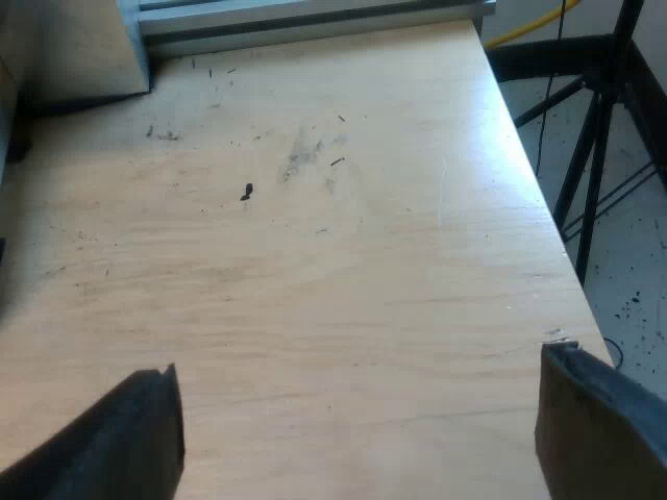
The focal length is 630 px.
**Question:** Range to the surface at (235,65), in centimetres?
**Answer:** 44.0 centimetres.

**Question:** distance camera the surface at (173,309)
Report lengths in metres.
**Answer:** Somewhere near 0.326 metres.

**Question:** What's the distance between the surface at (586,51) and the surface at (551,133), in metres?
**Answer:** About 0.261 metres, straight-line.

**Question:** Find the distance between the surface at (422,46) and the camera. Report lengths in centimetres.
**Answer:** Looks like 44.2 centimetres.

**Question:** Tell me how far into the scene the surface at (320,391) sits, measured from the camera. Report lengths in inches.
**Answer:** The depth is 11.6 inches.

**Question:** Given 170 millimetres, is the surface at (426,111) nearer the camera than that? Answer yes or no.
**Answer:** no

